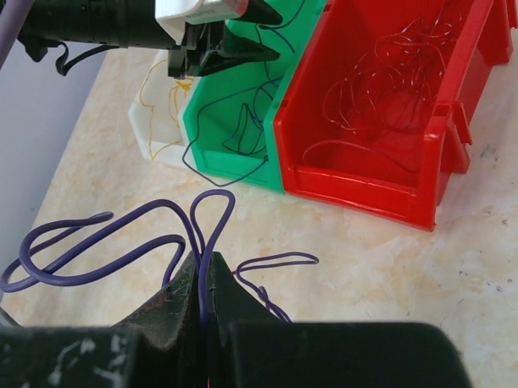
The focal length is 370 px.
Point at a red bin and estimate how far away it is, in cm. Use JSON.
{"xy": [381, 97], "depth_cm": 31.8}
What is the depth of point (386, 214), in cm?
25.2
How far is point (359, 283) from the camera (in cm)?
27.8
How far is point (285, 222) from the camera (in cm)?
34.4
